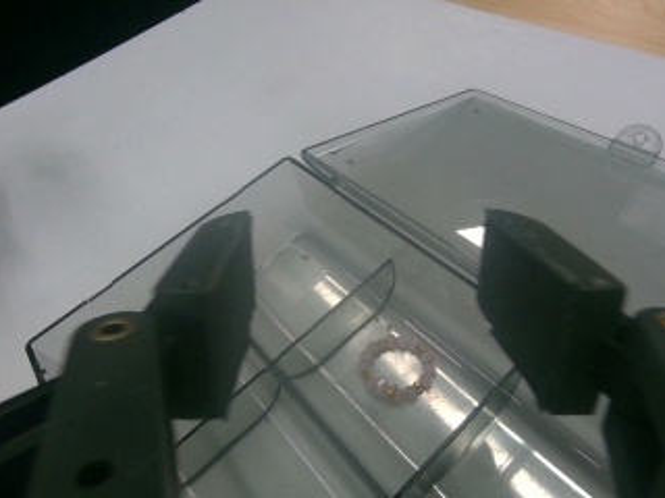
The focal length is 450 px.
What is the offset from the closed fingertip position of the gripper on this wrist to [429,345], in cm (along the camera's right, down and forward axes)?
(2.7, 3.1, 6.1)

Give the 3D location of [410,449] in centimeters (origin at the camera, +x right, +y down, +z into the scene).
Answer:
(2.6, 6.8, 15.2)

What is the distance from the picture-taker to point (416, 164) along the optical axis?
237mm

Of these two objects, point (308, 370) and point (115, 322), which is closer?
point (115, 322)

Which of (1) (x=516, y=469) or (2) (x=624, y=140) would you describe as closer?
(1) (x=516, y=469)

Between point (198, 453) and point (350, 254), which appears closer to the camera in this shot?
point (198, 453)

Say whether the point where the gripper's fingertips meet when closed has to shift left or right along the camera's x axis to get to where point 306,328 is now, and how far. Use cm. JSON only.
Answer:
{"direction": "left", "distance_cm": 2.0}

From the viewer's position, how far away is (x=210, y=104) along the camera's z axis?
0.318m

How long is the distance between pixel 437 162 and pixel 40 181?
0.848 ft

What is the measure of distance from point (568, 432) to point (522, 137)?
0.487ft

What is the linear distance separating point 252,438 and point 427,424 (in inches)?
2.50

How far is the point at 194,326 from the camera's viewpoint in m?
0.072

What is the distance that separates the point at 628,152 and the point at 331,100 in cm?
16.9

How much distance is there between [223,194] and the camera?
0.256 meters

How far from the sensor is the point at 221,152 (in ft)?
0.919

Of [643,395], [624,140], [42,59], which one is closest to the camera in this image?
[643,395]

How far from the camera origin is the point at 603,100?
237 millimetres

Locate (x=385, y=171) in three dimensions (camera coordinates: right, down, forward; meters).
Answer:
(0.028, -0.041, 0.240)

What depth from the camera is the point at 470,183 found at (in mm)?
222

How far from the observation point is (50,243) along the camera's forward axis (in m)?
0.261

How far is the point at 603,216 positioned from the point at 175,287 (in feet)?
0.615

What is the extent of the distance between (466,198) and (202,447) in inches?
6.19

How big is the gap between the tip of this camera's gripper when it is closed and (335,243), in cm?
10.3

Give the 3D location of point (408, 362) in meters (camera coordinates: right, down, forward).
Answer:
(0.029, 0.043, 0.171)

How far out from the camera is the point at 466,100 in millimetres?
262

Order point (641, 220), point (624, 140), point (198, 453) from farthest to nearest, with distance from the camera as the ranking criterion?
point (624, 140), point (641, 220), point (198, 453)

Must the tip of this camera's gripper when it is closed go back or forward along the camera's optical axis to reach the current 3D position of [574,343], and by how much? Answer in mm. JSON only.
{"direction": "back", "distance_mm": 42}
